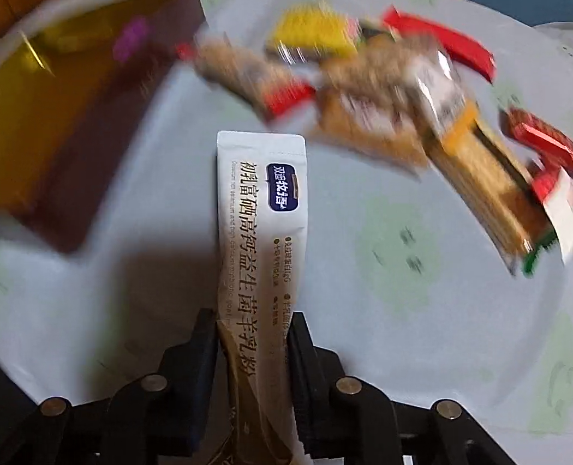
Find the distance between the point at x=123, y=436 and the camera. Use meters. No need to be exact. 0.05 m
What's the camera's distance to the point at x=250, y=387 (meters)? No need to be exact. 0.10 m
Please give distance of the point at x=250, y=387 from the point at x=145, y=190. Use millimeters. 136 mm
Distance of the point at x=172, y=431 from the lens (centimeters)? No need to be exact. 6 cm
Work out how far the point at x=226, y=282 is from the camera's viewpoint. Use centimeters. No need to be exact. 11 cm
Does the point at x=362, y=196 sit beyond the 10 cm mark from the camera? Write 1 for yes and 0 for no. 1
